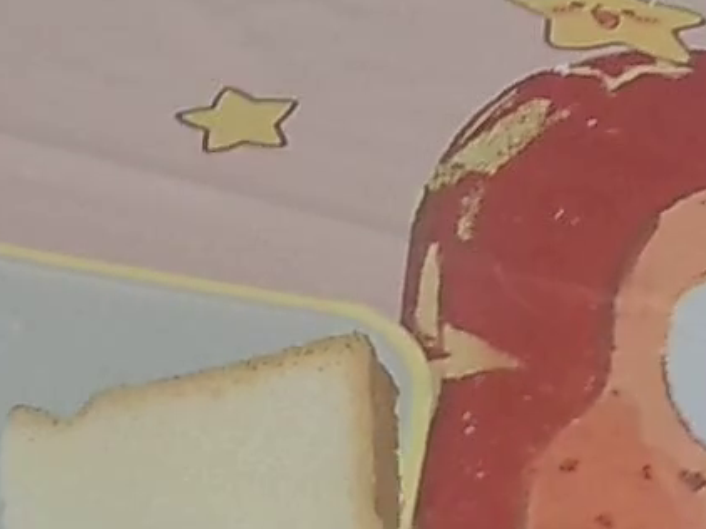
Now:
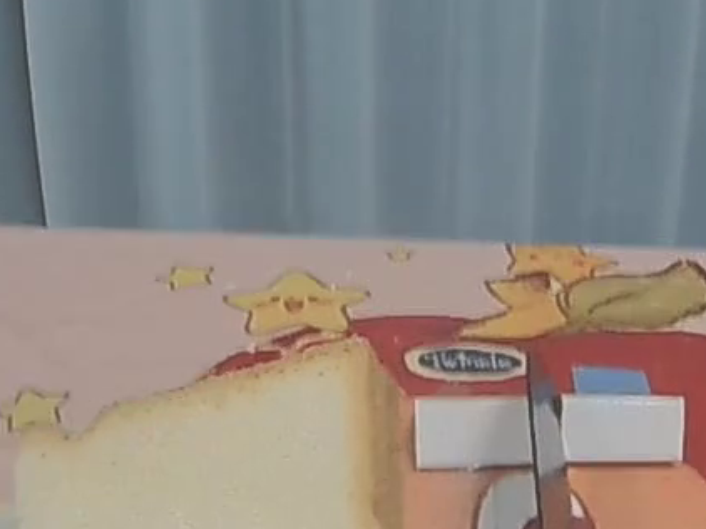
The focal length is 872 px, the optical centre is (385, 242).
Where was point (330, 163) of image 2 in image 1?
out of view
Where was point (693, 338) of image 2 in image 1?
out of view
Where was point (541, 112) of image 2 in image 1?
out of view
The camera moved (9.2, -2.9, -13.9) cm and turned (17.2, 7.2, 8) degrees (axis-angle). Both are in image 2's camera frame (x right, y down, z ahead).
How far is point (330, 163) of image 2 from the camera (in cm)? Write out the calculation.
Same point in image 1: out of view, so can't triangulate
Depth by eye ~ 111.8 cm
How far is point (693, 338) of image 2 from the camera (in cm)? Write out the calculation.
Same point in image 1: out of view, so can't triangulate
Depth by eye ~ 47.0 cm
